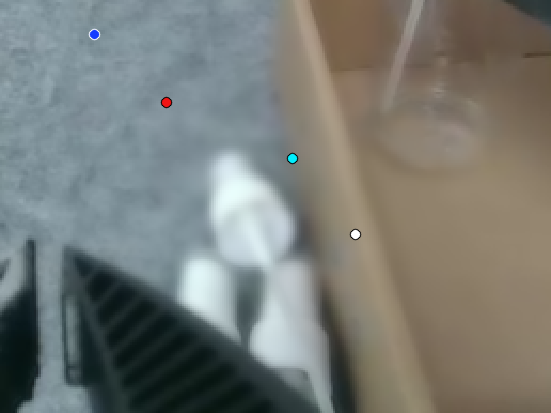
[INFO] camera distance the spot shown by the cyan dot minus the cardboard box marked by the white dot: 8.6 cm
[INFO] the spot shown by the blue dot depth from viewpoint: 39.7 cm
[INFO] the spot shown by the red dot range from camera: 37.6 cm
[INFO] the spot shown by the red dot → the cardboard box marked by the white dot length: 13.8 cm
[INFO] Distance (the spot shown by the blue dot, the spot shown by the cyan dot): 11.6 cm
